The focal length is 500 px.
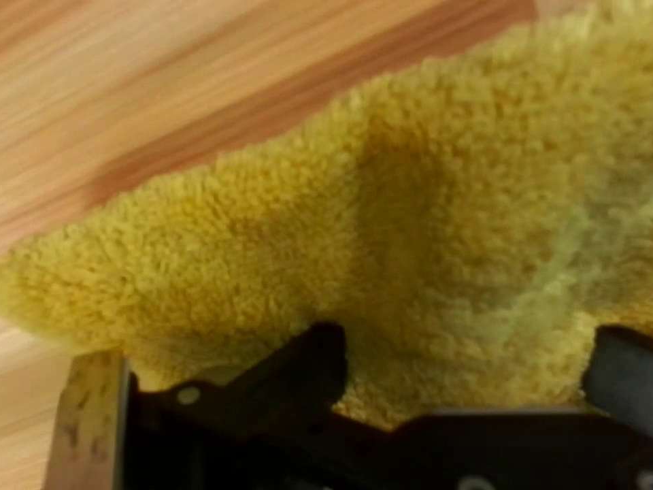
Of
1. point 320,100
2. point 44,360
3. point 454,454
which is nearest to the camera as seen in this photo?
point 454,454

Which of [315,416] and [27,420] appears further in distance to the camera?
[27,420]

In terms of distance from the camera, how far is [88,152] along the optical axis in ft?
0.42

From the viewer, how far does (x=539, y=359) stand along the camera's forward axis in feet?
0.41

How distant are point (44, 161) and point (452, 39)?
103mm

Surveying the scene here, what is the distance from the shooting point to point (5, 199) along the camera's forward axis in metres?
0.14

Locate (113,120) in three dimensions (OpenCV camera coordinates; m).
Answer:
(-0.051, -0.030, 0.124)

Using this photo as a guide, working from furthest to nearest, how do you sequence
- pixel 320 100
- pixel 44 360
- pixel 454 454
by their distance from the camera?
pixel 44 360 → pixel 320 100 → pixel 454 454

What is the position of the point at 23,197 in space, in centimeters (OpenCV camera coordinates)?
(-7.8, -1.2, 13.7)

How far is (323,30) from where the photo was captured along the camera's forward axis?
107 mm

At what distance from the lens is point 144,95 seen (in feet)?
0.39

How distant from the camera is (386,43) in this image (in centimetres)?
10.7

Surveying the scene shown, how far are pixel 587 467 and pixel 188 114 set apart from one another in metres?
0.11

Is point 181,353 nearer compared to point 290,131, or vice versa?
point 290,131

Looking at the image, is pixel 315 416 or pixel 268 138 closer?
pixel 315 416

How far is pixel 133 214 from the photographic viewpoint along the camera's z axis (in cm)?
12.2

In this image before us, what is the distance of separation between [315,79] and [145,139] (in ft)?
0.15

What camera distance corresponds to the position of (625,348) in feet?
0.38

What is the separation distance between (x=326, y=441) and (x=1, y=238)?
4.39 inches

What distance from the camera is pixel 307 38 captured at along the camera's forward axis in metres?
0.11

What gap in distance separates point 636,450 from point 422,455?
0.106 feet

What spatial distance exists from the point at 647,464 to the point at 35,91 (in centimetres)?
14.4

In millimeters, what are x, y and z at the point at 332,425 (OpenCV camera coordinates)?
(1, 32, 87)
